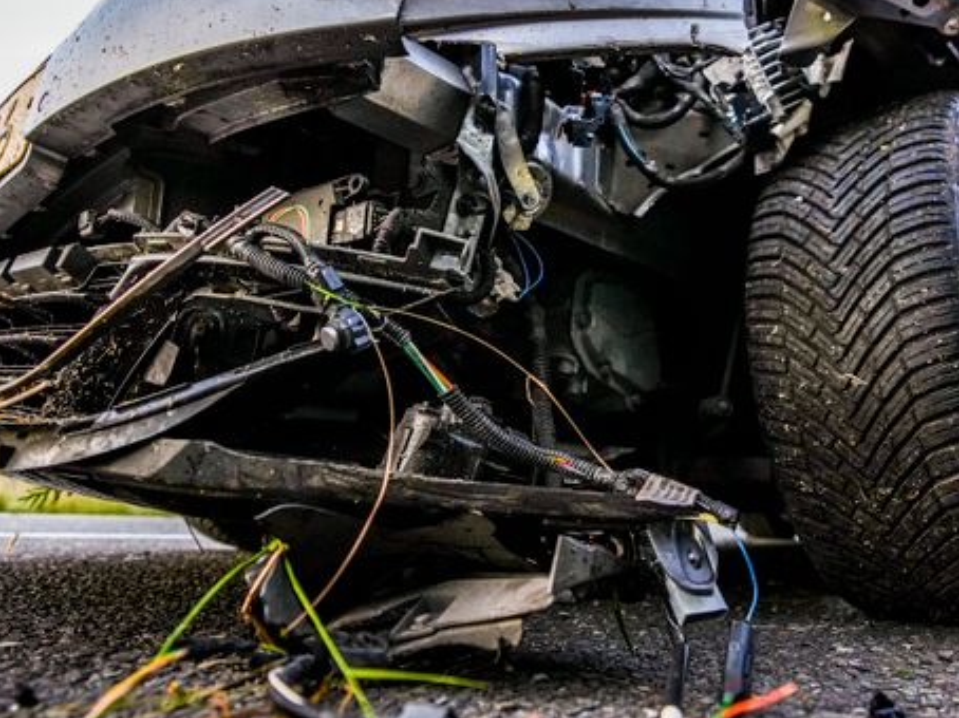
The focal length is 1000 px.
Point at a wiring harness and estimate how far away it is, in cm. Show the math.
Location: (469, 414)
Opposite edges: (233, 241), (731, 520)
Size in pixels = √((731 - 233)² + (520 - 241)²) = 571 px
Actual size ≈ 57.0 cm
Depth = focal length · actual size / size in pixels = 1000 · 57.0 / 571 = 99.8 cm
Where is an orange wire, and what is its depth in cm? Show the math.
Location: (379, 493)
Opposite edges: (284, 636), (385, 355)
Size in pixels = √((385 - 284)² + (636 - 355)²) = 299 px
Actual size ≈ 28.7 cm
Depth = focal length · actual size / size in pixels = 1000 · 28.7 / 299 = 96.0 cm
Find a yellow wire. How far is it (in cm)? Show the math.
Location: (512, 364)
Opposite edges: (370, 307), (611, 465)
Size in pixels = √((611 - 370)² + (465 - 307)²) = 288 px
Actual size ≈ 34.1 cm
Depth = focal length · actual size / size in pixels = 1000 · 34.1 / 288 = 118.4 cm
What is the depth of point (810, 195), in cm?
126.5
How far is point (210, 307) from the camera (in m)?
1.05
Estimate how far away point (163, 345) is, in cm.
107.4
